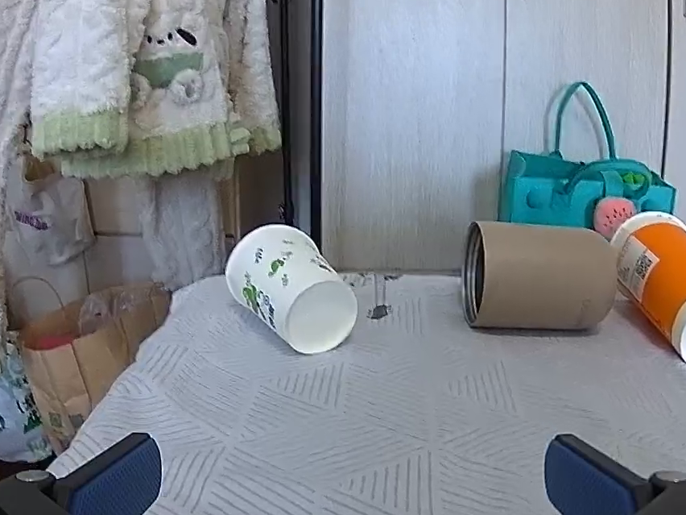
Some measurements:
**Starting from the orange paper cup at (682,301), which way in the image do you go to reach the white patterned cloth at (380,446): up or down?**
down

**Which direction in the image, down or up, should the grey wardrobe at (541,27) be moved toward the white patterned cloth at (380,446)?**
down

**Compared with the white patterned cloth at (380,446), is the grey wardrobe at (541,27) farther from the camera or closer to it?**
farther

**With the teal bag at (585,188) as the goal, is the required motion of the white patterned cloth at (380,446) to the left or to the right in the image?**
right

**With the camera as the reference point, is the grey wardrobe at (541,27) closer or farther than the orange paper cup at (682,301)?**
farther

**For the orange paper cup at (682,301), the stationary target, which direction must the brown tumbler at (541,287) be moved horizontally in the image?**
right

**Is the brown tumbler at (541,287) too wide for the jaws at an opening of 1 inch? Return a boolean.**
True

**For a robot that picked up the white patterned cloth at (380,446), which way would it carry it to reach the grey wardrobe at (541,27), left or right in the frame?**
right

